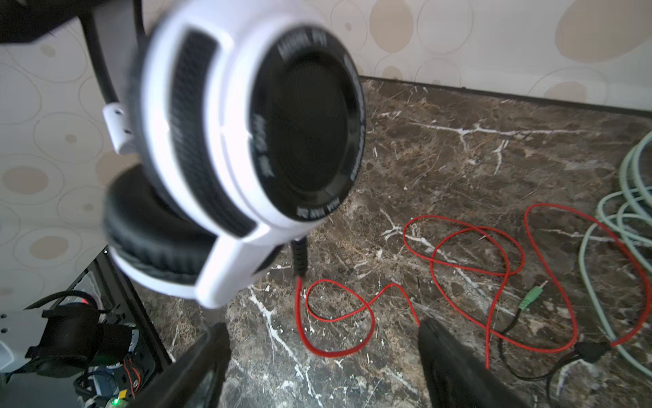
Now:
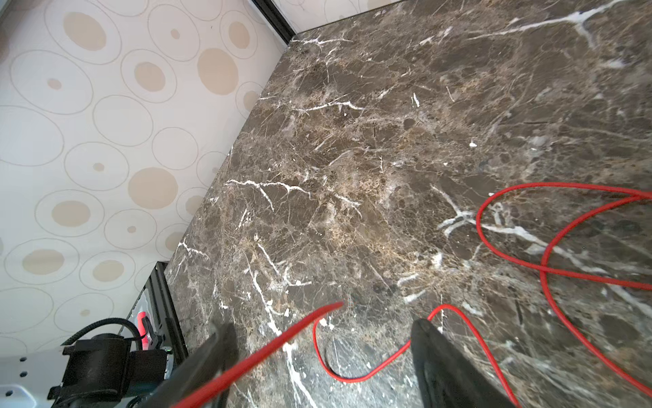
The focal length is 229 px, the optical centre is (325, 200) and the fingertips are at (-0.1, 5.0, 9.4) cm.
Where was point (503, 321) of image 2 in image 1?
[410, 287]
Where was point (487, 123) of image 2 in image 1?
[414, 177]
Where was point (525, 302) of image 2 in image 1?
[422, 277]
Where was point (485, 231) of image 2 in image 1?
[407, 238]
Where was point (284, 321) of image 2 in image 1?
[265, 294]
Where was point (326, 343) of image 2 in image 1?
[300, 307]
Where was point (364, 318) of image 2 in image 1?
[330, 289]
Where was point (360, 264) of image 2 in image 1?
[330, 254]
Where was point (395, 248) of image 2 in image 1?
[354, 245]
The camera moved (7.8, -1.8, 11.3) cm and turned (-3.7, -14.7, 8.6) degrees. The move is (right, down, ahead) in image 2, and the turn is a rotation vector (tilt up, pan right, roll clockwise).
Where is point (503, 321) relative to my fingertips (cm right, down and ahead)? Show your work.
Match in image 1: (410, 287)
Lens distortion: small
Corrected for the turn = (410, 287) rotated by (3.7, 14.7, -8.6) degrees = (496, 262)
Parallax in y = 262 - 321 = -59 px
Pixels from centre = 262 - 200 = 62 px
Depth = (focal length · move down - pixels from centre · move ahead) / parallax = (229 · (-1.8) - 62 · 11.3) / (-59) = (-412.2 - 700.6) / (-59) = -1112.8 / (-59) = 18.9 cm
Right of the camera ≈ 14.7 cm
Down from the camera ≈ 9.3 cm
From the fingertips = (right, down, depth) - fingertips = (14.7, 9.3, 18.9) - (-0.1, 5.0, 9.4) = (14.8, 4.3, 9.5) cm
Is that point where the fingertips would close? no
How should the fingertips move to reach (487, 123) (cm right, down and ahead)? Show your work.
Match in image 1: (414, 177)
Lens distortion: small, but non-square pixels can throw off triangulation
Depth ≈ 24.4 cm
Right of the camera ≈ 17.3 cm
Down from the camera ≈ -7.8 cm
From the fingertips = (right, down, depth) - fingertips = (17.3, -7.8, 24.4) - (-0.1, 5.0, 9.4) = (17.4, -12.8, 15.0) cm
Is that point where the fingertips would close? no
